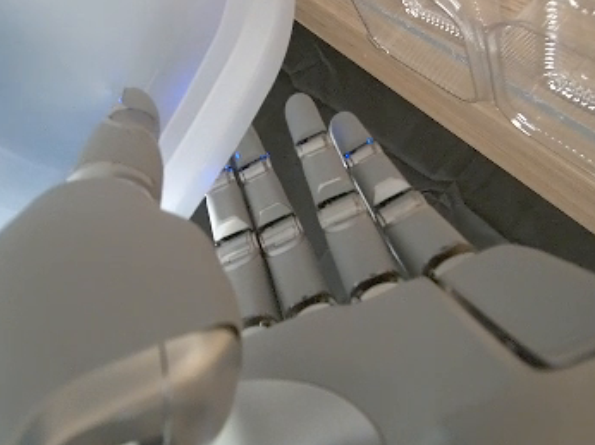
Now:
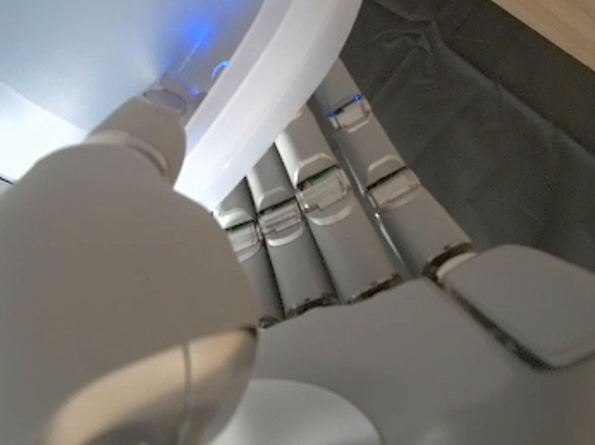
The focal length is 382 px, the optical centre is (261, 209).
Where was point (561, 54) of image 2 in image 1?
[573, 224]
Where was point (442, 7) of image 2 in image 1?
[460, 171]
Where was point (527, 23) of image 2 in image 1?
[538, 194]
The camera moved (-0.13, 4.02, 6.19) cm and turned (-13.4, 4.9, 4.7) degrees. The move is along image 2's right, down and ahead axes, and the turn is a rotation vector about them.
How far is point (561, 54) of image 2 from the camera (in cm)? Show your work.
Match in image 1: (573, 224)
Lens distortion: small, but non-square pixels can throw off triangulation
Depth ≈ 47.9 cm
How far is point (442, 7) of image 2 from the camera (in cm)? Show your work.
Match in image 1: (460, 171)
Lens distortion: small, but non-square pixels can throw off triangulation
Depth ≈ 53.7 cm
